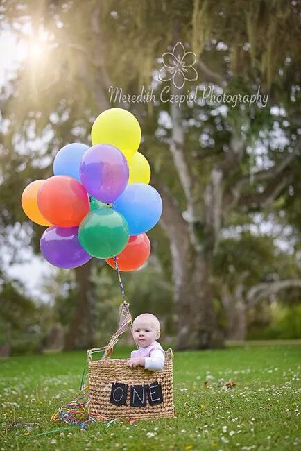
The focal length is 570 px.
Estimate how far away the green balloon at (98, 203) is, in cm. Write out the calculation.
Edges: (89, 205), (106, 205)
True span ≈ 15.0 cm
Span in the image = 106 - 89 = 17 px
Distance = focal length × true span / span in the image = 570 × 15.0 / 17 = 502.9 cm
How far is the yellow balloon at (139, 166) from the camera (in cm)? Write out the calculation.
Edges: (138, 151), (138, 183)
True span ≈ 29.1 cm
Span in the image = 183 - 151 = 32 px
Distance = focal length × true span / span in the image = 570 × 29.1 / 32 = 518.3 cm
